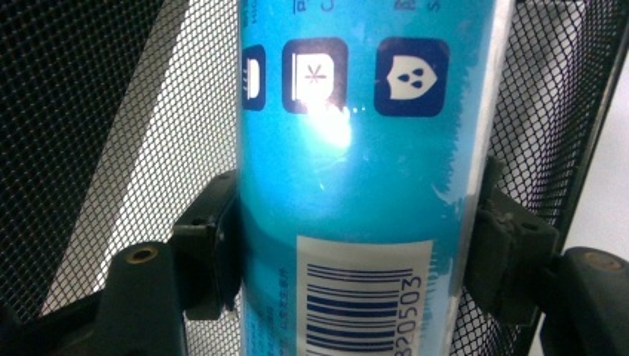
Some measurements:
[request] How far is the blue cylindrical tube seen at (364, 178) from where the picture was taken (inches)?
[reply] Roughly 1.9 in from the viewpoint.
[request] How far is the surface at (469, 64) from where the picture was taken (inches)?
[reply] Roughly 1.9 in from the viewpoint.
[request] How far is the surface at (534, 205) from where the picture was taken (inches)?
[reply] Roughly 5.6 in from the viewpoint.
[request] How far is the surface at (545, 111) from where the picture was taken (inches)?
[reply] Roughly 5.7 in from the viewpoint.
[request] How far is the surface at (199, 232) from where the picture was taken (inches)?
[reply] Roughly 2.5 in from the viewpoint.
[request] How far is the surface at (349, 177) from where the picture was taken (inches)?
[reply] Roughly 2.0 in from the viewpoint.
